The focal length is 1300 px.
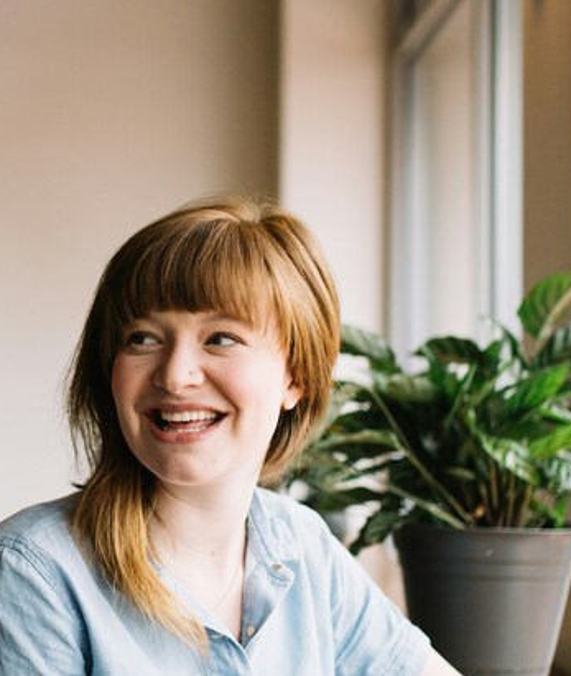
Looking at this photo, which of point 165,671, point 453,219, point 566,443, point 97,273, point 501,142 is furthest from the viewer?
point 97,273

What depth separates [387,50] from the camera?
154 inches

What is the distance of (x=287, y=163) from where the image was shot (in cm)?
386

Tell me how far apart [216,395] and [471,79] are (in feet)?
6.29

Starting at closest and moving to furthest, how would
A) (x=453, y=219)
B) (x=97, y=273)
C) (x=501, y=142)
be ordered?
(x=501, y=142)
(x=453, y=219)
(x=97, y=273)

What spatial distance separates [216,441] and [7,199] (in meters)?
3.01

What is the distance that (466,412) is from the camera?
5.15 ft

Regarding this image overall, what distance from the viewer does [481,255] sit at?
294 cm

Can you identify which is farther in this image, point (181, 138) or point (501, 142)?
point (181, 138)

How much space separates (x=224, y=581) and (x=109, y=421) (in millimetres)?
199

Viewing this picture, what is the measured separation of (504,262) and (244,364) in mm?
1598

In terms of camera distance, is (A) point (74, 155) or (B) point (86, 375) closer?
(B) point (86, 375)

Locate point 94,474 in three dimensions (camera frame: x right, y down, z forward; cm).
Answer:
(-19, 14, 129)

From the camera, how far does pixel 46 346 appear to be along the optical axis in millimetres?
4088

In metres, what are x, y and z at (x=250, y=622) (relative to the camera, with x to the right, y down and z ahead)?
(-0.03, 0.28, 1.28)

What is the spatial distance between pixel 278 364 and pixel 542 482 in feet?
1.43

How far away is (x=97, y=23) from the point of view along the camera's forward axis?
13.6ft

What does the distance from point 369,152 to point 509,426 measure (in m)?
2.45

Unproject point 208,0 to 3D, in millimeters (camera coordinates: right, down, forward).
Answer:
(-243, -1065, 4191)

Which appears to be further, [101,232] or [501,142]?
[101,232]

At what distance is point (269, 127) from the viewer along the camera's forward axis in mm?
4185

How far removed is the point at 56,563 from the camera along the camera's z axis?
1.17m

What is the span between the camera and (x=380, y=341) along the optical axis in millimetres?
1695
